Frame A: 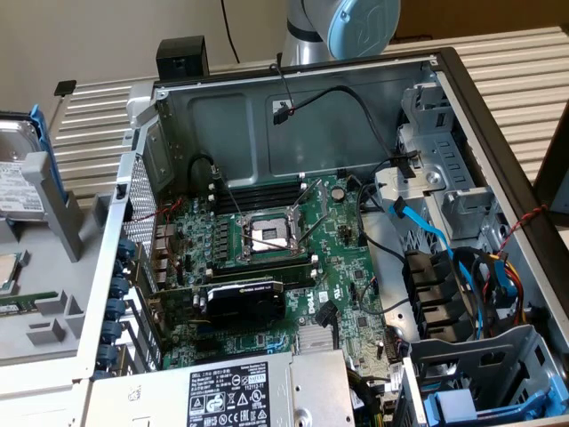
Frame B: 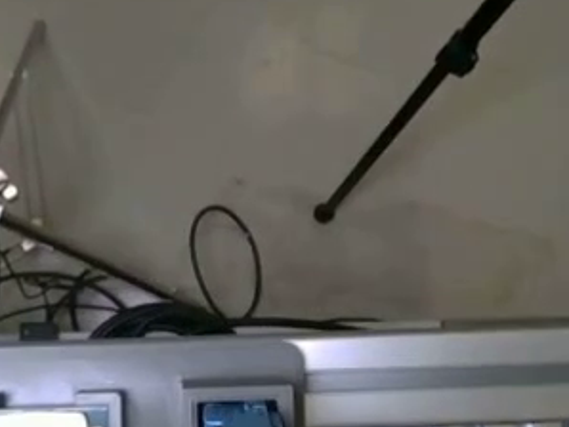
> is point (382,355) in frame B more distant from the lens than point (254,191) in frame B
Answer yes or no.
No.
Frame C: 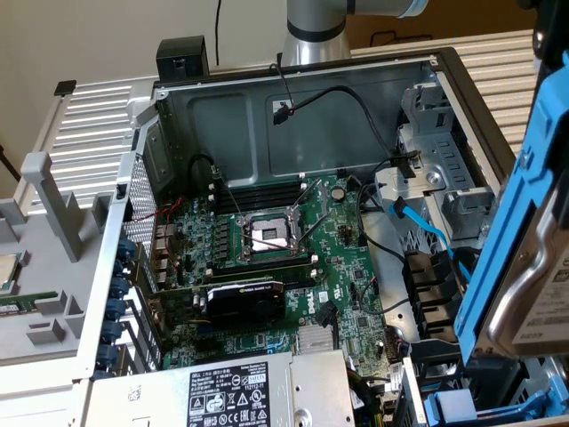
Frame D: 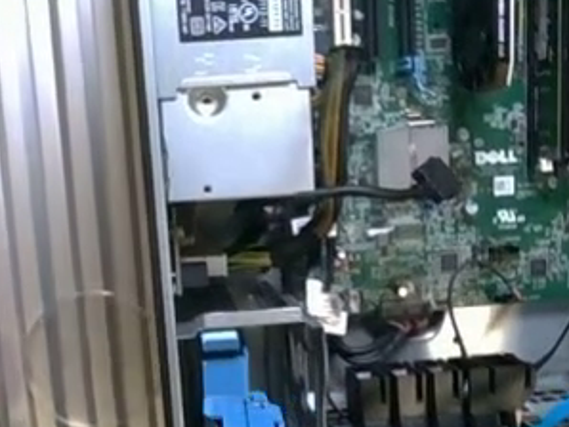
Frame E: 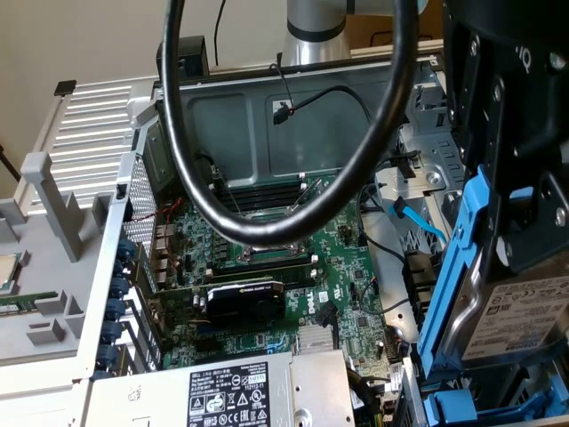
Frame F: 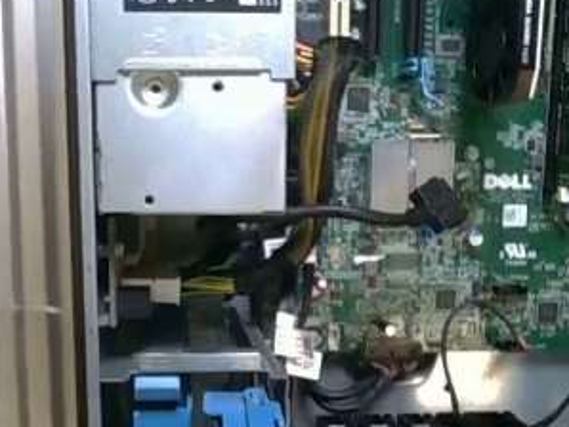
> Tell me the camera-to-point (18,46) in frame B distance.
About 117.1 cm from the camera.
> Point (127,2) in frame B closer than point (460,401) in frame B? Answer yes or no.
No.
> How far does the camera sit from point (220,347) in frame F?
I'd say 28.0 cm.
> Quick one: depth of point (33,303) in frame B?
I'd say 104.8 cm.
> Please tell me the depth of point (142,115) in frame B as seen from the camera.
The depth is 117.4 cm.
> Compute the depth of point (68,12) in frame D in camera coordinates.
I'd estimate 47.3 cm.
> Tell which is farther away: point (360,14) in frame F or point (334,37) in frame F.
I'd go with point (360,14) in frame F.
